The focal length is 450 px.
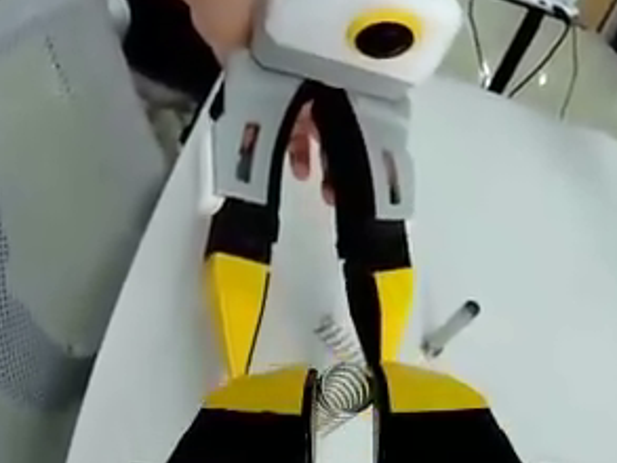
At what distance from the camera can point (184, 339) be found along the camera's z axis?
261mm

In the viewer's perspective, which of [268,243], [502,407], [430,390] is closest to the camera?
[430,390]

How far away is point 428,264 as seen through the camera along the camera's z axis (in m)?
0.344

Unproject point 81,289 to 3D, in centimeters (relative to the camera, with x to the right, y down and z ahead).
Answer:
(-14.5, 4.1, 25.9)

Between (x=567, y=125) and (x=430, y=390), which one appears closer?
(x=430, y=390)

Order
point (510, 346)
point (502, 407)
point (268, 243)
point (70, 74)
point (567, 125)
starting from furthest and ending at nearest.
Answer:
1. point (567, 125)
2. point (510, 346)
3. point (502, 407)
4. point (70, 74)
5. point (268, 243)

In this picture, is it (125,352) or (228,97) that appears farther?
(125,352)

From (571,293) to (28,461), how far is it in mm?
439

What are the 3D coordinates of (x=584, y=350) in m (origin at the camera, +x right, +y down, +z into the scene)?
(0.230, 0.109, 0.318)

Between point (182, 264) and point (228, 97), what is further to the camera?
point (182, 264)

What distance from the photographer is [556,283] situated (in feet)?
1.185

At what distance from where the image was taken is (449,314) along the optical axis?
31.7cm

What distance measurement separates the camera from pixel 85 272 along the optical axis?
0.860 ft

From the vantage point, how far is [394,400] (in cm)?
9.0

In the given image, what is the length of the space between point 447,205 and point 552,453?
23.7 centimetres

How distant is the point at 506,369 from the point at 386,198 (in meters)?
0.192

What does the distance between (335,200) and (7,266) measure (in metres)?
0.181

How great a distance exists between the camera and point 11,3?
0.172m

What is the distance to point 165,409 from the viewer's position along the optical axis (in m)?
0.231

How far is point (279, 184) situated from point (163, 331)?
14.1 centimetres

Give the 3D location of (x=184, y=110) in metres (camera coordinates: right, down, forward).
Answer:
(-0.289, -0.273, 0.972)

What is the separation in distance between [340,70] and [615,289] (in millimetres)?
381

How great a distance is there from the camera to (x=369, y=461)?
0.237 metres
